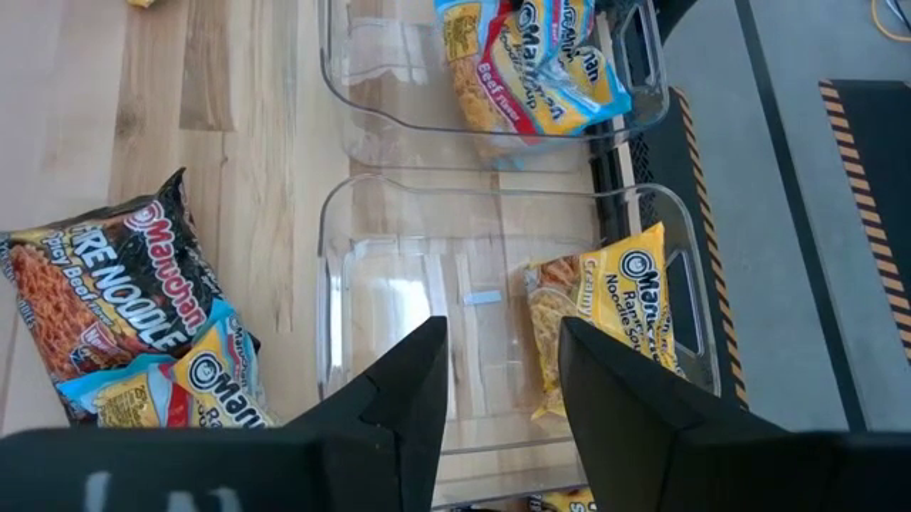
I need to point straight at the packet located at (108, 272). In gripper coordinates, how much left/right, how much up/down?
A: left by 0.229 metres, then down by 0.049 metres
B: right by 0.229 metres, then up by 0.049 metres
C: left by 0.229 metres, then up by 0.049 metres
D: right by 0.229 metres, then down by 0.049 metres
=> A
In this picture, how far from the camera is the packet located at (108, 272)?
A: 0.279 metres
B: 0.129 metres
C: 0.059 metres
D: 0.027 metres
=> A
